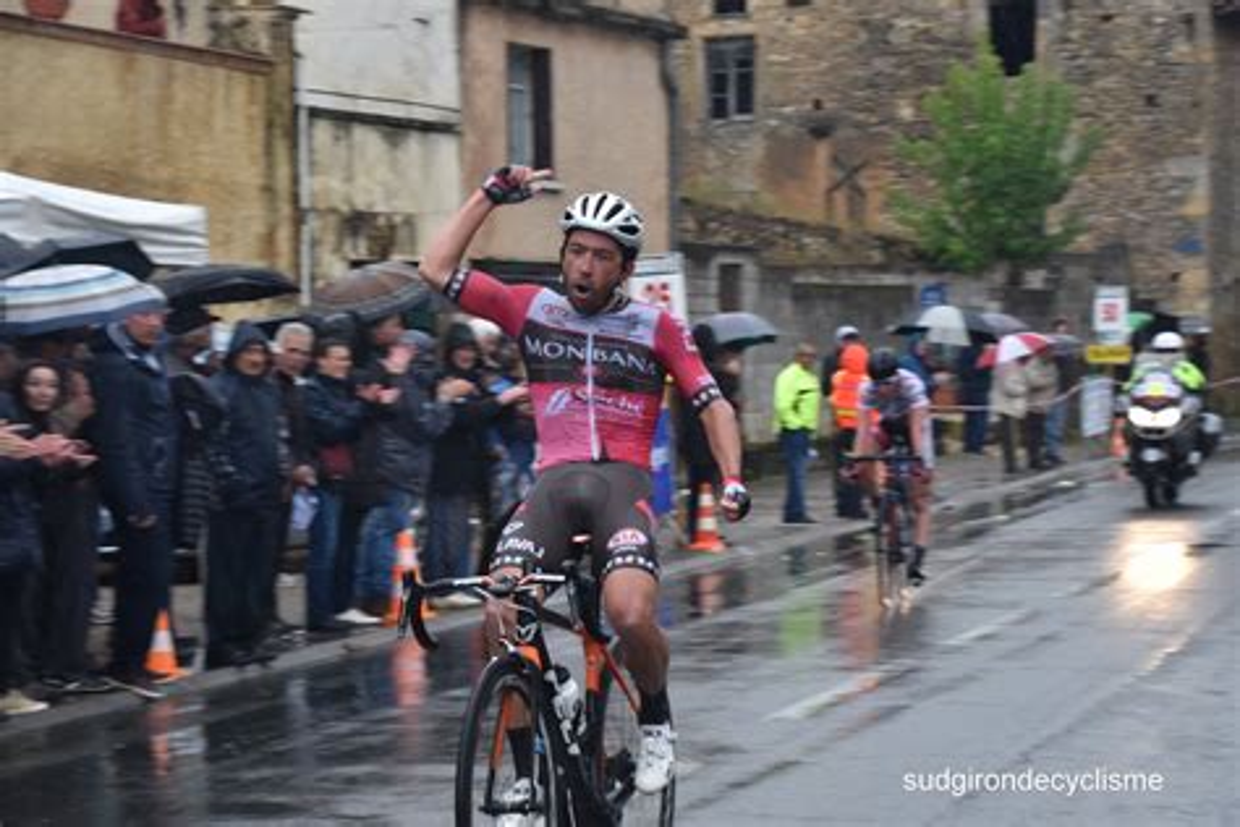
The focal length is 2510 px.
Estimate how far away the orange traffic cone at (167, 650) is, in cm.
1356.2
